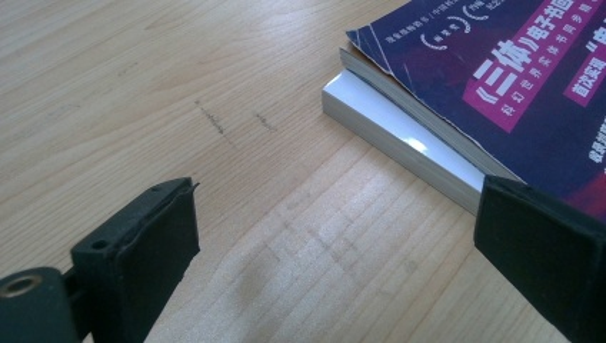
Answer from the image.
Estimate the camera's range to the dark purple cover at pixel (500, 86). In centimeters, please. Just the number. -> 13.6
Tell me the distance between the camera and the point at (349, 267). In centimeters, please. Just the number. -> 13.0
i need the depth for the point at (545, 267)
In centimeters, please. Just the number. -> 6.9
Would the point at (440, 119) be more than 5.4 cm from the camera in this shot? -> yes
